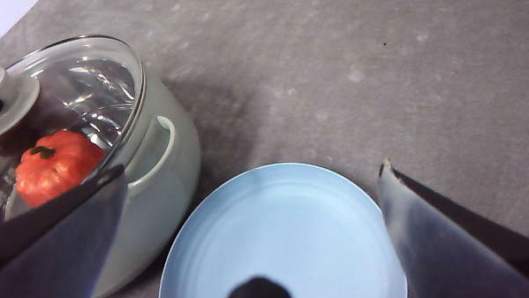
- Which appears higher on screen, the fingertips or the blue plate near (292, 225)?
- The fingertips
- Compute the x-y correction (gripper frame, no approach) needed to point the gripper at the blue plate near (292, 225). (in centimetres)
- Right 3.6 centimetres, then down 16.3 centimetres
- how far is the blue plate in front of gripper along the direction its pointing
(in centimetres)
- 17.6 centimetres
